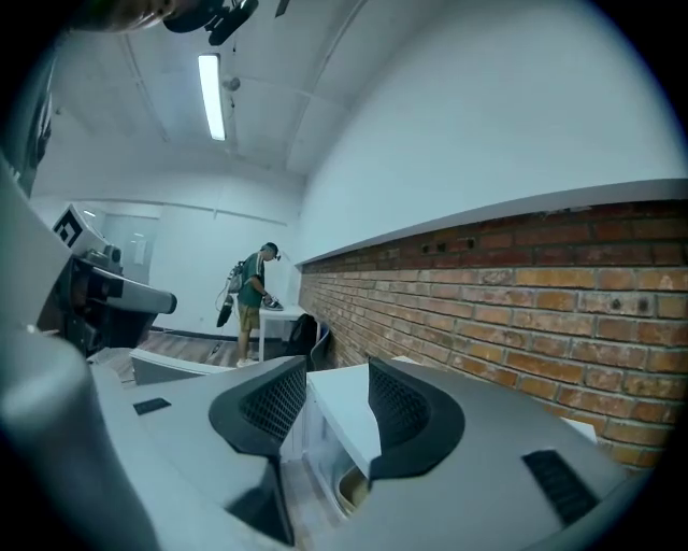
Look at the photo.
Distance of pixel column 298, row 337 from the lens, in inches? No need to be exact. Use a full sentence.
The z-distance from the camera to pixel column 298, row 337 is 49 in.
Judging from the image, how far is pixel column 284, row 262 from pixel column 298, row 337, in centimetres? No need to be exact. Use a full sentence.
As the crow flies, pixel column 284, row 262 to pixel column 298, row 337 is 170 cm.
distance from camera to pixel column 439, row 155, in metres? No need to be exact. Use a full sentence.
Relative to the camera, pixel column 439, row 155 sits at a depth of 0.44 m.
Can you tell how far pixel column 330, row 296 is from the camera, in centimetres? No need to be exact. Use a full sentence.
The estimated depth of pixel column 330, row 296 from the camera is 146 cm.
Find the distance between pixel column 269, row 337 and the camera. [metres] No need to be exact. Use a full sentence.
The camera sees pixel column 269, row 337 at a depth of 2.48 m.
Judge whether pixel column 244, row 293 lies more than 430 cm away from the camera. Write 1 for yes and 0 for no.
0
